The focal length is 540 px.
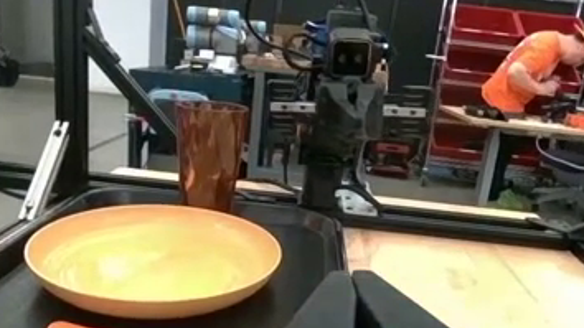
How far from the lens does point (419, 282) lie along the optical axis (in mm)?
594

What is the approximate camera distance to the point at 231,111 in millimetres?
641

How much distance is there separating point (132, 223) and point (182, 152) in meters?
0.102

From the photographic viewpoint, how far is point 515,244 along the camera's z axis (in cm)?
74.7

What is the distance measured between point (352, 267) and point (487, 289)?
15.3 cm

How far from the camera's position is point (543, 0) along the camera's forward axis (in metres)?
3.870

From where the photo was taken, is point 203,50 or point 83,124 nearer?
point 83,124

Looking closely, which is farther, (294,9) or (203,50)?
(294,9)

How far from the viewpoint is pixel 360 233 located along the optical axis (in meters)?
0.734

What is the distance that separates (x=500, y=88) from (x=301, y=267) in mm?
3065

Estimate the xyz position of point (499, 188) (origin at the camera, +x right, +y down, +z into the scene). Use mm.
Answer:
(1391, 169, 3609)

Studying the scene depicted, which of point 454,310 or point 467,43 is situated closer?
point 454,310

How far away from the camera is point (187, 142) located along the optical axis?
2.120 feet

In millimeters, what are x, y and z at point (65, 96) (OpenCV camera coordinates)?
(-306, -90, 736)

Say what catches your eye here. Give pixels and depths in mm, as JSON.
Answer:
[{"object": "amber cup", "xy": [211, 154], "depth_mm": 649}]

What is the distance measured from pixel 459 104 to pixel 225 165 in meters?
3.442

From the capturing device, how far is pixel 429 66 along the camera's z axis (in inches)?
151.43

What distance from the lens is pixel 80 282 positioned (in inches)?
19.64
